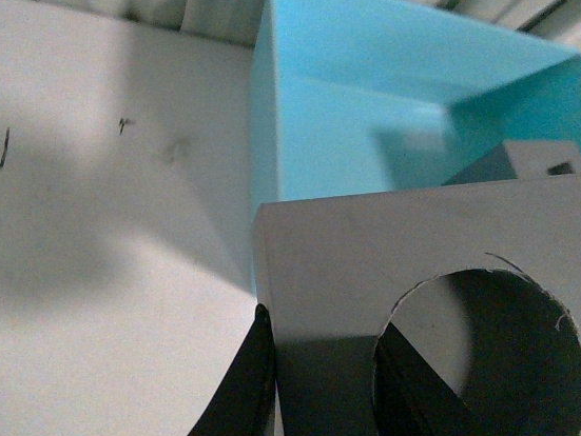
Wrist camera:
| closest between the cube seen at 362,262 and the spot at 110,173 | the cube seen at 362,262 |
